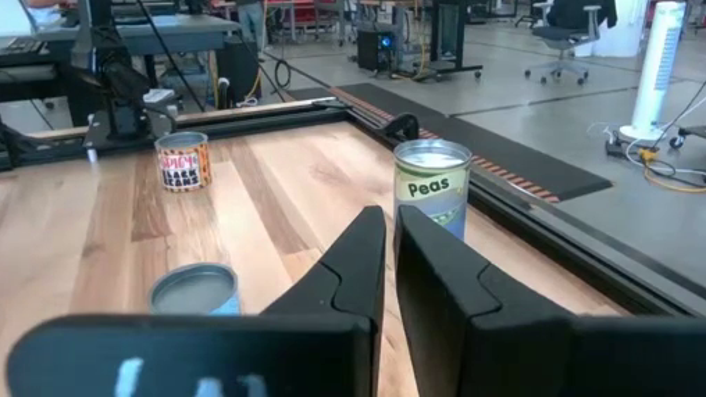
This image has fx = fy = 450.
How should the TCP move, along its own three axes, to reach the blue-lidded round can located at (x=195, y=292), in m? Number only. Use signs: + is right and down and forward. (-0.132, +0.169, +0.192)
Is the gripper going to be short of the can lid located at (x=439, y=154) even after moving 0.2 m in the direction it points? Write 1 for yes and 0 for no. 1
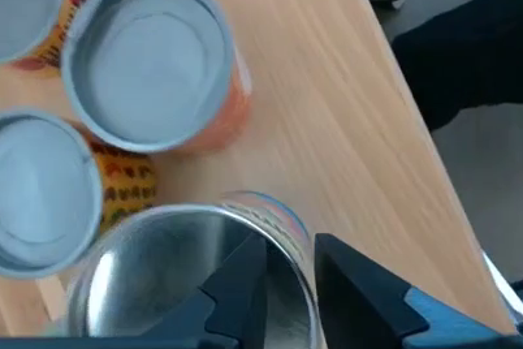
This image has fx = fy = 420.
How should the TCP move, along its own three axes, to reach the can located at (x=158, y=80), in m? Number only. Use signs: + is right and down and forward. (-0.045, -0.037, +0.065)
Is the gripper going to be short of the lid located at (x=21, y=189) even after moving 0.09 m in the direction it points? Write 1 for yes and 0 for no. 0
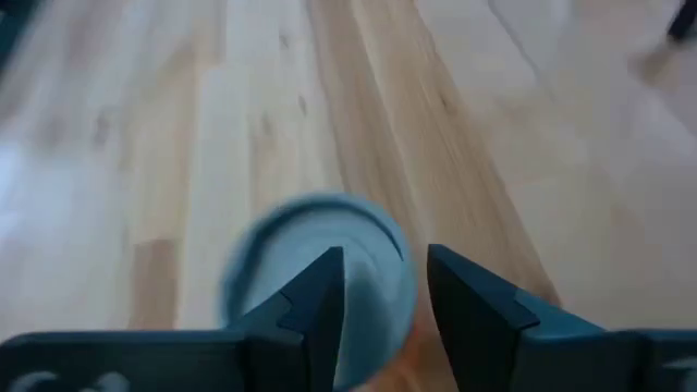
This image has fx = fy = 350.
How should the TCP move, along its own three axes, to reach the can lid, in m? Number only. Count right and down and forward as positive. (-0.020, -0.006, +0.017)
